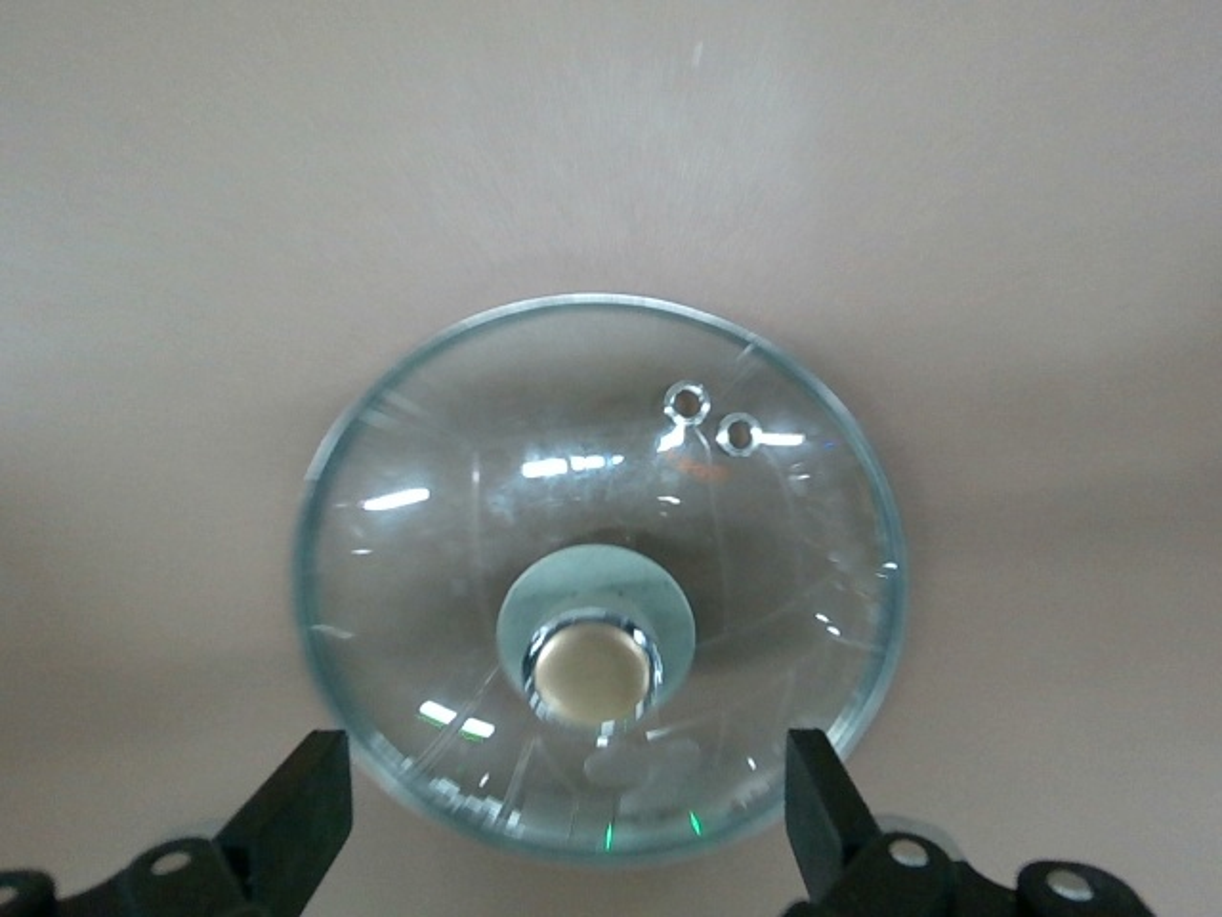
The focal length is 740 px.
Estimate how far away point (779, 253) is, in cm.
26.0
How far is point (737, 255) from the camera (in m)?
0.260
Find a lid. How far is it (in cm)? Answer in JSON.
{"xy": [442, 518], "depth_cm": 28.3}
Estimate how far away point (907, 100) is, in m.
0.248
